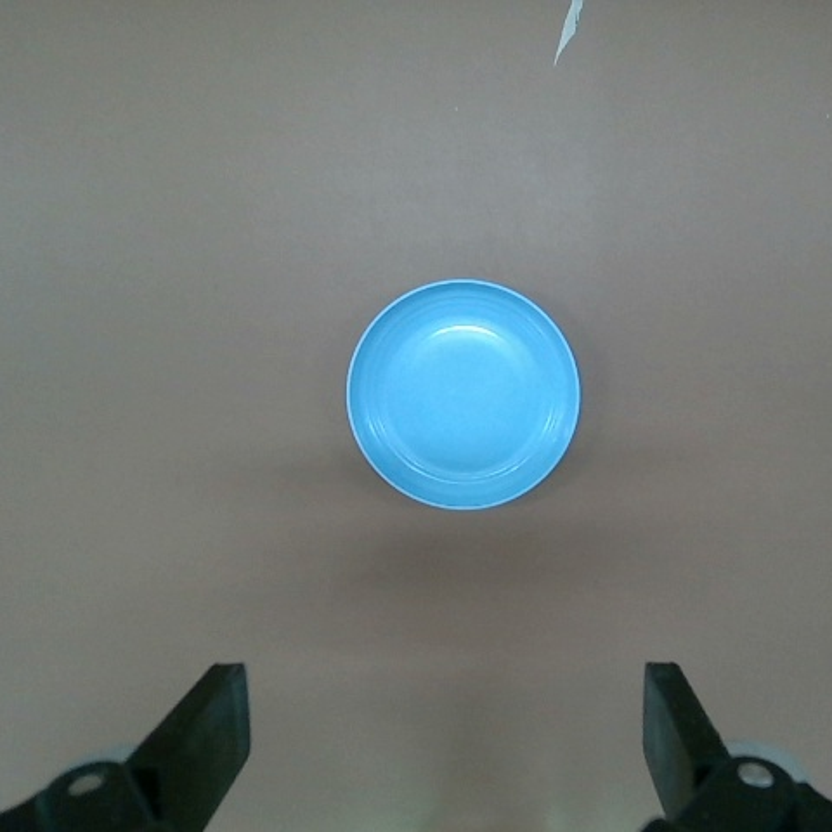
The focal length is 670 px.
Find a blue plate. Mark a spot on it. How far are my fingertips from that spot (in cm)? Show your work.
Where the fingertips would meet: at (448, 677), depth ≈ 16.4 cm
Blue plate: at (461, 394), depth ≈ 58.8 cm
Forward = object depth - fingertip depth = 58.8 - 16.4 = 42.4 cm
Right of the fingertips ≈ -1.5 cm
Down from the fingertips ≈ -8.8 cm
Straight-line distance = sqrt(forward^2 + right^2 + down^2) = sqrt(42.4^2 + (-1.5)^2 + (-8.8)^2) = 43.3 cm
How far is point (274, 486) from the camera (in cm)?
60.4
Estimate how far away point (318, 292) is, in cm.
57.4
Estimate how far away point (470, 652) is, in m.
0.64
